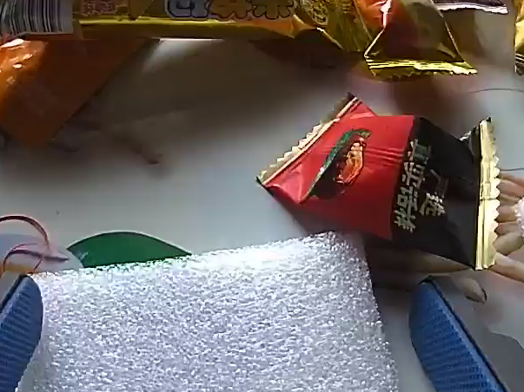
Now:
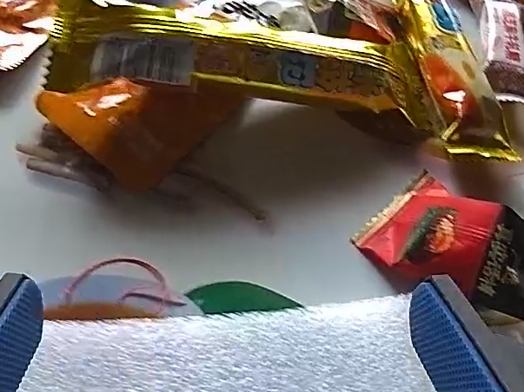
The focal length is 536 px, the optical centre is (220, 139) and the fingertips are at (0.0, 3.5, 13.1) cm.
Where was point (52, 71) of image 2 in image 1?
out of view
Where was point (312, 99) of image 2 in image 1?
[214, 30]
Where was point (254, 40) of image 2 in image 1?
out of view
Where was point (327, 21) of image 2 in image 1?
out of view
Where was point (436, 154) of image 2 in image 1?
[368, 76]
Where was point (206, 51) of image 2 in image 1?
out of view
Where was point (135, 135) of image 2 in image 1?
[32, 93]
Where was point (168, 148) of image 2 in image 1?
[63, 101]
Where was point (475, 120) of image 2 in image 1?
[405, 30]
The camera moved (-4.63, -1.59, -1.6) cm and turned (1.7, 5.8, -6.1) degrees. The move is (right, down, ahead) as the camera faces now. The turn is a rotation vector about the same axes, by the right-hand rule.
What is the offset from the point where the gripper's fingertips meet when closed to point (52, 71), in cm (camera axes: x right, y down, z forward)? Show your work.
Same point in image 1: out of view, so can't triangulate
Depth ≈ 15.9 cm
Right of the camera ≈ -5.2 cm
Down from the camera ≈ -2.1 cm
From the fingertips = (right, down, depth) − fingertips = (-5.2, -2.1, 15.9) − (0.0, 3.5, 13.1) = (-5.2, -5.6, 2.8) cm
Between the fingers? no
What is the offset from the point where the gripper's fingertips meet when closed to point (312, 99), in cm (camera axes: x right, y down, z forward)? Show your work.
Same point in image 1: (214, 30)
Lens distortion: small
With the camera's turn undone = (214, 30) rotated by (-1.7, -5.8, 6.1) degrees = (171, 43)
Shift in x = 171 − 312 = -141 px
Pixels from centre = 171 − 220 = -49 px
Depth = (focal length × move right − pixels from centre × move ahead) / shift = (536 × (-4.63) − (-49) × (-1.6)) / (-141) = (-2481.68 − 78.4) / (-141) = -2560.08 / (-141) = 18.2 cm
Right of the camera = (x − centre x) × depth / focal length = (312 − 220) × 18.2 / 536 = 3.1 cm
Down from the camera = (y − centre y) × depth / focal length = (99 − 139) × 18.2 / 536 = -1.4 cm
From the fingertips = (right, down, depth) − fingertips = (3.1, -1.4, 18.2) − (0.0, 3.5, 13.1) = (3.1, -4.9, 5.1) cm
Between the fingers? no
